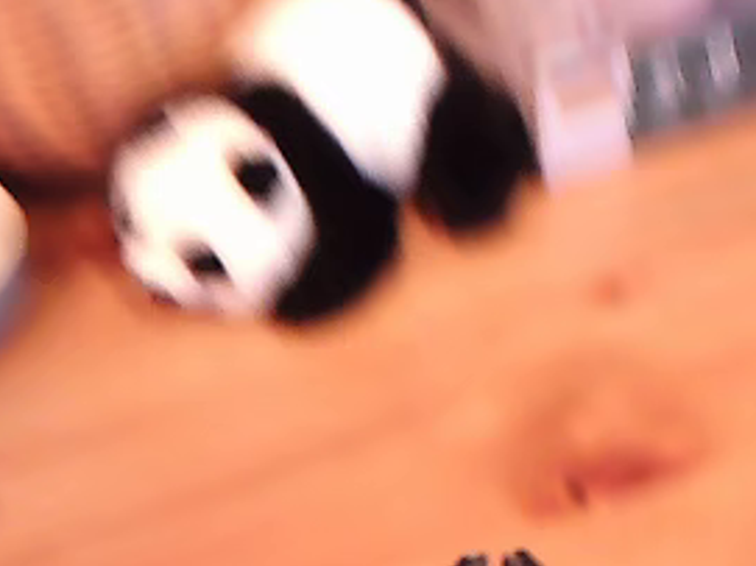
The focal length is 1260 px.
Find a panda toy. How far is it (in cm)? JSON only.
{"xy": [260, 190], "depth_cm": 44.7}
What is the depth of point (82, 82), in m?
0.482
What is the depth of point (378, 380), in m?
0.434
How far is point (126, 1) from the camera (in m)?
0.475
